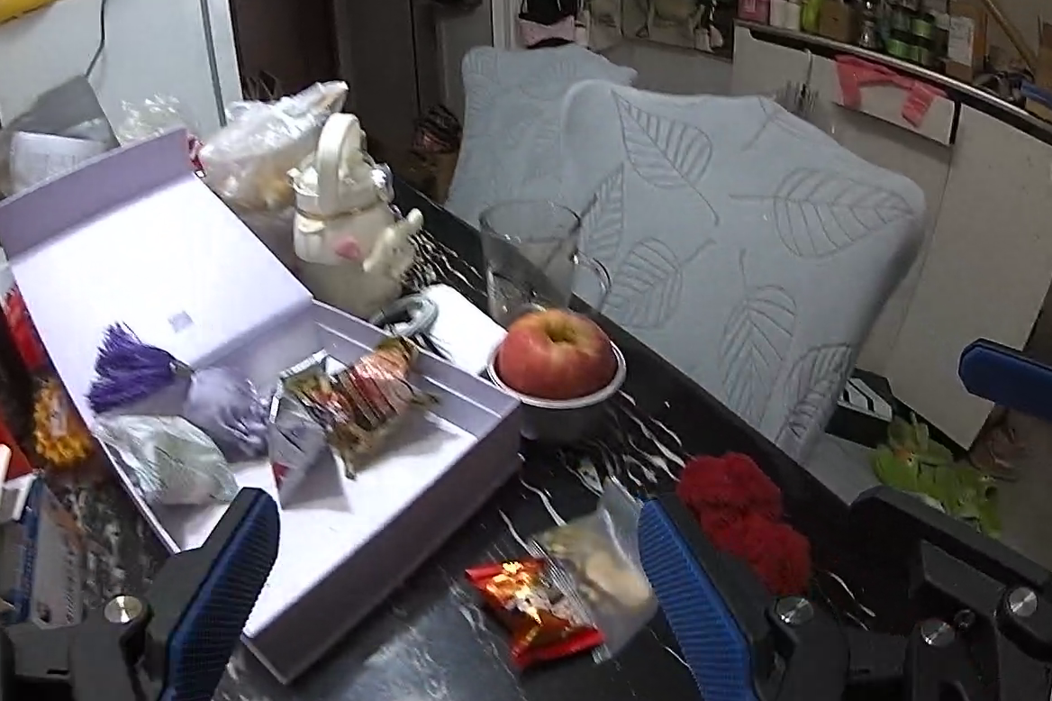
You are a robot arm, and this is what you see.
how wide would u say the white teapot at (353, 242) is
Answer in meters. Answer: Around 0.105 m, I'd say.
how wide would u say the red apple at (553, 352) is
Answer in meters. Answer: Around 0.081 m, I'd say.
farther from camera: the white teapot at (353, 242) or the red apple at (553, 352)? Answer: It would be the white teapot.
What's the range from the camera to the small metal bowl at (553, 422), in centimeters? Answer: Roughly 36.7 cm from the viewpoint.
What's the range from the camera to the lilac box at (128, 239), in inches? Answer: I'd estimate 17.8 in.
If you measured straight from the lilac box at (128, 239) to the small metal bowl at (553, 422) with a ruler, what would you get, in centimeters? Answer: Looks like 41.2 cm.
